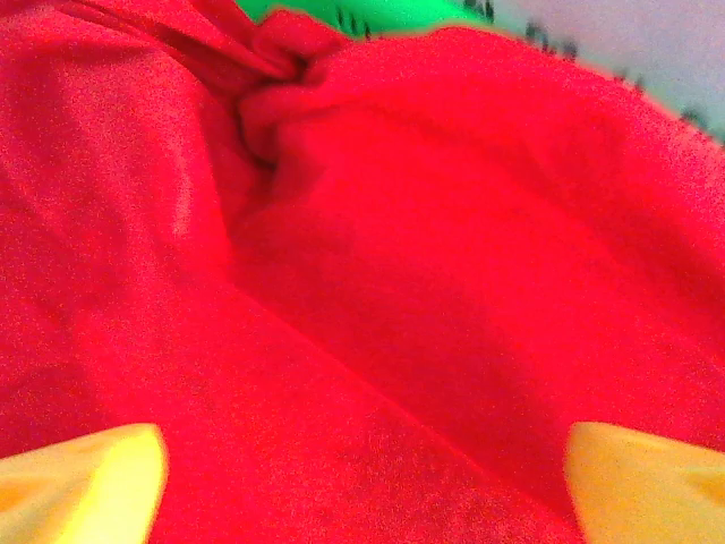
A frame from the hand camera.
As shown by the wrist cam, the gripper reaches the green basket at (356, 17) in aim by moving up.
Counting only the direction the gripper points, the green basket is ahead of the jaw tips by 0.148 m.
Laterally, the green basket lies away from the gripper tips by 0.003 m left.
